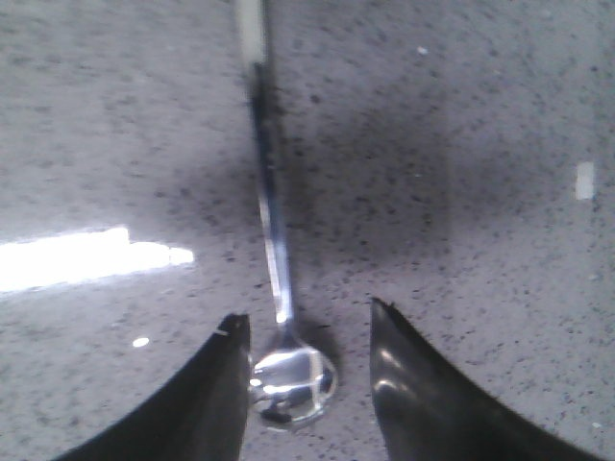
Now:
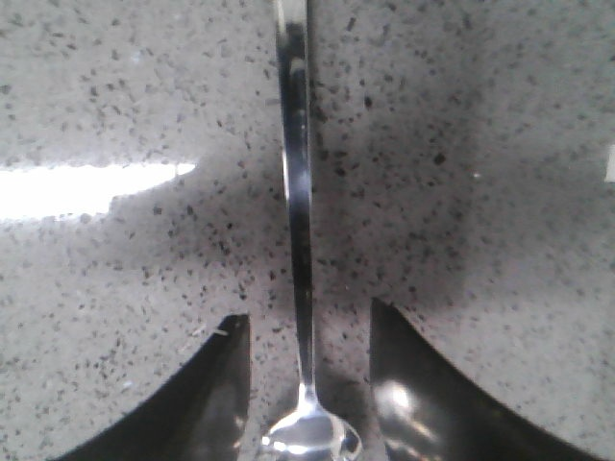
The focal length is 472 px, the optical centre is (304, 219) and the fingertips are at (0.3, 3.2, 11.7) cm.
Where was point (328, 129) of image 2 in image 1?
[285, 121]
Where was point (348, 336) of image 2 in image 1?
[316, 286]
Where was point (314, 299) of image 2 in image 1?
[286, 257]
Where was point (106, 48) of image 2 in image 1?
[119, 74]
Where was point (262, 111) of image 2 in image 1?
[236, 112]
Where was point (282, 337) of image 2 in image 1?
[262, 291]
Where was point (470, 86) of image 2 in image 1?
[390, 82]
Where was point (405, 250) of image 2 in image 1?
[355, 211]
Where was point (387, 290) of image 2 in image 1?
[345, 245]
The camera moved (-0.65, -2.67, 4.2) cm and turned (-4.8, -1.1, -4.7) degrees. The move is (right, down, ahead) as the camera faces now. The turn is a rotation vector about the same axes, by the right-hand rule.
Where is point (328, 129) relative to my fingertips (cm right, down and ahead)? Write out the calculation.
Same point in image 1: (285, 121)
Lens distortion: small
Without the rotation = (285, 121) rotated by (4.8, 1.1, 4.7) degrees = (304, 78)
Disparity in y = 78 - 129 = -51 px
Pixels from centre = 78 - 219 = -141 px
Depth = (focal length × move down - pixels from centre × move ahead) / disparity = (472 × (-2.67) - (-141) × 4.2) / (-51) = (-1260.24 - (-592.2)) / (-51) = -668.04 / (-51) = 13.1 cm
Right of the camera = (x - centre x) × depth / focal length = (328 - 304) × 13.1 / 472 = 0.7 cm
Down from the camera = (y - centre y) × depth / focal length = (129 - 219) × 13.1 / 472 = -2.5 cm
From the fingertips = (right, down, depth) - fingertips = (0.7, -2.5, 13.1) - (0.3, 3.2, 11.7) = (0.4, -5.7, 1.4) cm
Between the fingers? no
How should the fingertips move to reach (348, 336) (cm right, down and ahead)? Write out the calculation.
Same point in image 1: (316, 286)
Lens distortion: small
Without the rotation = (316, 286) rotated by (4.8, 1.1, 4.7) degrees = (321, 247)
Disparity in y = 247 - 336 = -89 px
Pixels from centre = 247 - 219 = 28 px
Depth = (focal length × move down - pixels from centre × move ahead) / disparity = (472 × (-2.67) - 28 × 4.2) / (-89) = (-1260.24 - 117.6) / (-89) = -1377.84 / (-89) = 15.5 cm
Right of the camera = (x - centre x) × depth / focal length = (348 - 304) × 15.5 / 472 = 1.4 cm
Down from the camera = (y - centre y) × depth / focal length = (336 - 219) × 15.5 / 472 = 3.8 cm
From the fingertips = (right, down, depth) - fingertips = (1.4, 3.8, 15.5) - (0.3, 3.2, 11.7) = (1.1, 0.6, 3.8) cm
Between the fingers? no
